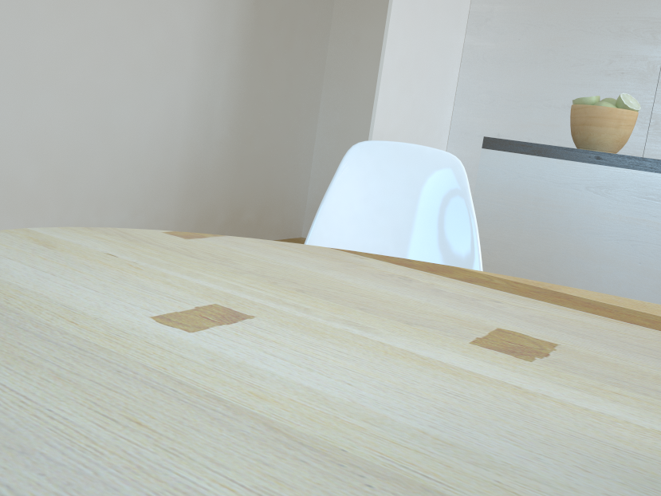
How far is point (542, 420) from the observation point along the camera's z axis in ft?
1.71

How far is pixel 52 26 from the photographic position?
3.38 metres

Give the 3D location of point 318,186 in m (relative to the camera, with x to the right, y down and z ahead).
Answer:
(-0.10, -0.48, 5.56)

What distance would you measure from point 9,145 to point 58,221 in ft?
1.64

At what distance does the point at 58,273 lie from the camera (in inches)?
28.5

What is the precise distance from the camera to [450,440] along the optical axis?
1.52 feet

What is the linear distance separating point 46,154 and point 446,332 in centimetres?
324

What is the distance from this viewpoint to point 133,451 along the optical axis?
384 millimetres

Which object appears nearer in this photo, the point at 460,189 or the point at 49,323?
the point at 49,323

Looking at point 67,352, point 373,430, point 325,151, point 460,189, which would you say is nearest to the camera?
point 373,430

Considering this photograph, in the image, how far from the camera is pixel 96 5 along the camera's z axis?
3.56m

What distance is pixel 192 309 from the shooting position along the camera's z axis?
2.19 ft

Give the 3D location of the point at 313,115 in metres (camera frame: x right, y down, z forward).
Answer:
(-0.13, -1.03, 5.45)

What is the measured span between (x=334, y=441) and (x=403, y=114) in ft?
11.3

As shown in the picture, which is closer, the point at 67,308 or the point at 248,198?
the point at 67,308

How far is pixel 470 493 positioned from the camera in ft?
1.30

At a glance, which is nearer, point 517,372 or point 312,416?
point 312,416

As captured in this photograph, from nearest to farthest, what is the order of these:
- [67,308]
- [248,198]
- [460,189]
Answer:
1. [67,308]
2. [460,189]
3. [248,198]

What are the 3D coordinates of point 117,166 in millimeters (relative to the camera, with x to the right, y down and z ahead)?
(-1195, -459, 3913)

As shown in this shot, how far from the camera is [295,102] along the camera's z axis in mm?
5214

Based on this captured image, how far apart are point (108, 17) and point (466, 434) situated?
12.0 feet

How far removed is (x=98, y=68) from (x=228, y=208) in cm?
144

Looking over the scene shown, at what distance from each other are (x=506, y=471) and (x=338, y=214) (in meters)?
1.13
